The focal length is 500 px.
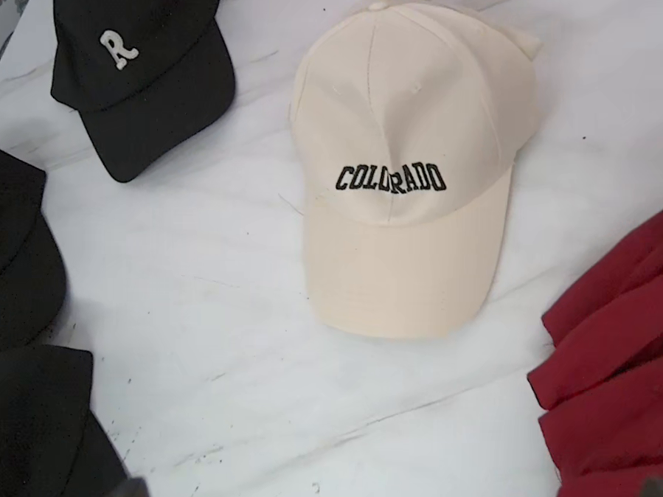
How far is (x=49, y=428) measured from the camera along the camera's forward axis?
437 millimetres

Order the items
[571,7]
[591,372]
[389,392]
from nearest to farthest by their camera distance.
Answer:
1. [591,372]
2. [389,392]
3. [571,7]

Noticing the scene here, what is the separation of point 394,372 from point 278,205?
175mm

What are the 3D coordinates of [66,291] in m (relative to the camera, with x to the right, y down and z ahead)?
(-0.252, 0.038, 0.520)

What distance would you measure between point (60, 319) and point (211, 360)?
0.17 m

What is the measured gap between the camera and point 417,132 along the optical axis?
13.29 inches

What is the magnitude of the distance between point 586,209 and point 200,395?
1.113 ft

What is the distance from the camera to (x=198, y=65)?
20.21 inches

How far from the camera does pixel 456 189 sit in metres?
0.34

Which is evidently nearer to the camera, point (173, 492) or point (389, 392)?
point (389, 392)

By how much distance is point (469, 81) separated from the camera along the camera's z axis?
0.31m

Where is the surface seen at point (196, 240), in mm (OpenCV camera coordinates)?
(-121, -9, 477)

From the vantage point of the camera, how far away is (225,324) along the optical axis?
442mm

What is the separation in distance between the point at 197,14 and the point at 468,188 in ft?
1.13

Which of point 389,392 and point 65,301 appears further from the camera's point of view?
point 65,301

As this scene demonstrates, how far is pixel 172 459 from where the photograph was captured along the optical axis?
1.402 ft

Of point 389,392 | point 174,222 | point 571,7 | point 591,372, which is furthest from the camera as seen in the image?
point 174,222

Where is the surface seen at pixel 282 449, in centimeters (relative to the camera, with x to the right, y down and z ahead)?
(-3.5, 14.3, 39.4)

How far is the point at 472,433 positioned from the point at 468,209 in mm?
149

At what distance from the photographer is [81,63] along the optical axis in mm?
538

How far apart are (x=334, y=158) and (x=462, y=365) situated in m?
0.17

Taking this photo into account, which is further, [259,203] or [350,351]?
[259,203]

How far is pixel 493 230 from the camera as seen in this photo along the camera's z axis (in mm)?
361
